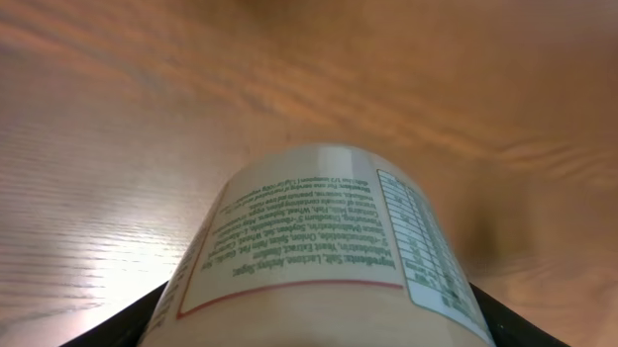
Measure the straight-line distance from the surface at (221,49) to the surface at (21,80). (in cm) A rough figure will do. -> Around 13 centimetres
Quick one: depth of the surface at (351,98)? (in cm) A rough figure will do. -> Around 29 centimetres
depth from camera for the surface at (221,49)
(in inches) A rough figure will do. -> Around 10 inches
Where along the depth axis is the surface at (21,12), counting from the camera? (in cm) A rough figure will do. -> Around 20 centimetres
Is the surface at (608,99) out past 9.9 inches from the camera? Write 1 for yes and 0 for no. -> 1
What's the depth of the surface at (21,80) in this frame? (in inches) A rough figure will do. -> Around 8 inches
